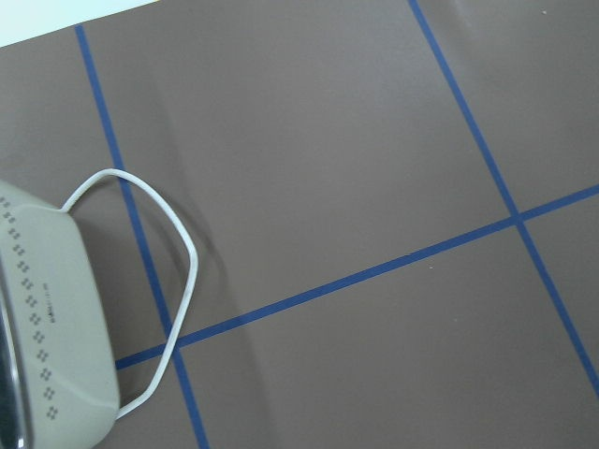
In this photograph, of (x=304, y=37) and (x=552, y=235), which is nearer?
(x=552, y=235)

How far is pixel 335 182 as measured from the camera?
1.641ft

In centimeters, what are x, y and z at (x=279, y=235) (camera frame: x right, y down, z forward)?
(-2.3, 1.0, 48.6)

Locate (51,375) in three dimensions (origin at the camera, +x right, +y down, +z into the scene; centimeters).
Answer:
(-18.3, 11.0, 32.0)

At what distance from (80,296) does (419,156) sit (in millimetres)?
385

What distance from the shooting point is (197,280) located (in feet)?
1.554

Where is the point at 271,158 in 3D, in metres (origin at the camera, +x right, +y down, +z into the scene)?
(-0.032, -0.079, 0.504)

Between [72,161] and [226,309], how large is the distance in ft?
0.807

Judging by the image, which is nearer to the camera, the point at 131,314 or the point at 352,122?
the point at 131,314

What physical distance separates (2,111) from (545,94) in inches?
25.60

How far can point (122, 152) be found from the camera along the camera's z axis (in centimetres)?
50.1

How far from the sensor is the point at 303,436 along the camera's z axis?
445 millimetres

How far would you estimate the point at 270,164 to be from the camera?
50.3 centimetres

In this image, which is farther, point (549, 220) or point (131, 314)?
point (549, 220)

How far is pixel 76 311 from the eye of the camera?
369 mm

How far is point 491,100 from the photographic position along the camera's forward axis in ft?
1.726

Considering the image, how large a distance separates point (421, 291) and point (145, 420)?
1.050 feet

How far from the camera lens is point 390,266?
18.99 inches

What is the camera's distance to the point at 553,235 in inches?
19.43

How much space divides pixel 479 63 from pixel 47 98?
0.524 meters

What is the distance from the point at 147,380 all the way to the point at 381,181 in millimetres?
334
